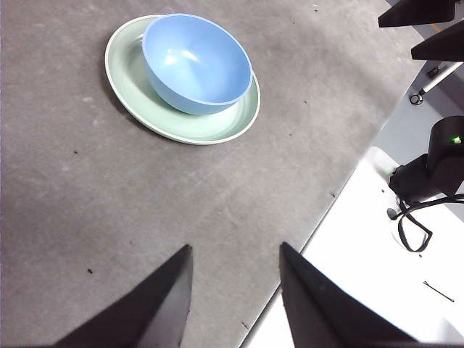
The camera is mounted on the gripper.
<question>How far does the hand need to go straight ahead to be even with the green plate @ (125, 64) (meters)? A rough figure will do. Return JSON.</question>
<answer>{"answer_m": 0.32}</answer>
<question>How far does the hand need to go straight ahead to be even with the blue bowl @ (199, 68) (meters)? A rough figure will do. Return JSON.</question>
<answer>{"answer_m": 0.37}</answer>
<question>The green plate sideways from the fingers: how far (meters)? A rough figure will do. Return JSON. Count left as positive.</question>
<answer>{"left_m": 0.14}</answer>
<question>Side offset from my fingertips to the blue bowl (meters)? A rough figure will do. Return JSON. Positive means left.</question>
<answer>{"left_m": 0.05}</answer>
